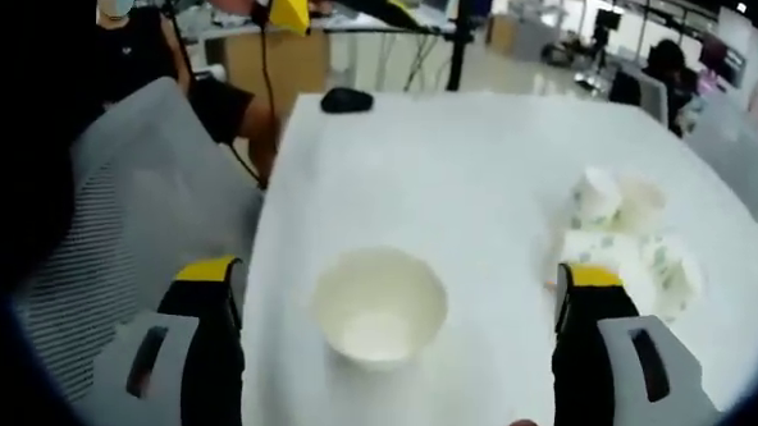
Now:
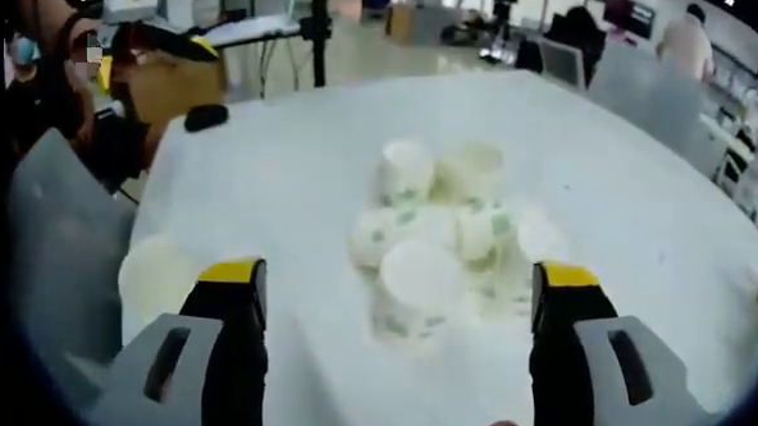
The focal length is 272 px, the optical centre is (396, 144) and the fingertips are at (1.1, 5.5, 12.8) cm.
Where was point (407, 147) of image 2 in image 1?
[601, 175]
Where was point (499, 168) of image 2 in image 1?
[663, 208]
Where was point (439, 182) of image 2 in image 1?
[618, 212]
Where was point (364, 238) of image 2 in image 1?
[574, 258]
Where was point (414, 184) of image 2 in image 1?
[606, 212]
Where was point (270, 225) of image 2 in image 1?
[441, 230]
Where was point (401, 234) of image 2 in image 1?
[607, 258]
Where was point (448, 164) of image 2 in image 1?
[630, 197]
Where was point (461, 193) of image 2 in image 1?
[635, 226]
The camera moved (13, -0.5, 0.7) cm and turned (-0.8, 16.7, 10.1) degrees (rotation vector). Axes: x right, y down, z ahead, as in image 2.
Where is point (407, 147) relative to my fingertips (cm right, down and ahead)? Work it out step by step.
In image 1: (601, 175)
Lens distortion: too large to triangulate
Estimated depth ~ 26.4 cm
Right of the camera = (x - centre x) * depth / focal length = (407 - 396) * 26.4 / 272 = 1.1 cm
Down from the camera = (y - centre y) * depth / focal length = (147 - 144) * 26.4 / 272 = 0.3 cm
From the fingertips = (right, down, depth) - fingertips = (1.1, 0.3, 26.4) - (1.1, 5.5, 12.8) = (0.0, -5.2, 13.6) cm
Would closing now pinch that exact spot? no
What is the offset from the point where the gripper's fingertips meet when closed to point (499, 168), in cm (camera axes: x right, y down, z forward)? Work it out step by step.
In image 1: (663, 208)
Lens distortion: too large to triangulate
Estimated depth ~ 24.5 cm
Right of the camera ~ 9.8 cm
Down from the camera ~ 2.2 cm
From the fingertips = (right, down, depth) - fingertips = (9.8, 2.2, 24.5) - (1.1, 5.5, 12.8) = (8.7, -3.3, 11.7) cm
Would closing now pinch that exact spot? no
